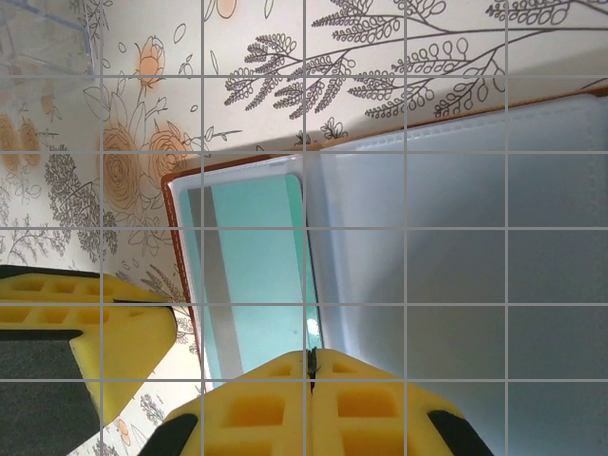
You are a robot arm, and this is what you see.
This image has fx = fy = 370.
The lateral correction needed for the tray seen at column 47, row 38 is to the left.
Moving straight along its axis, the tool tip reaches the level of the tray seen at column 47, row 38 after 15cm.
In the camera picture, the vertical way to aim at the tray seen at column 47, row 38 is up.
